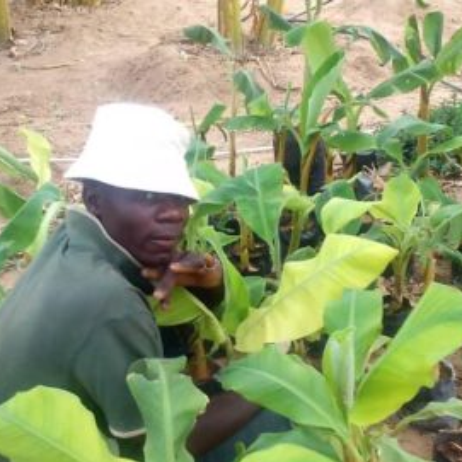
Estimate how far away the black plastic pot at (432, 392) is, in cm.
291.6
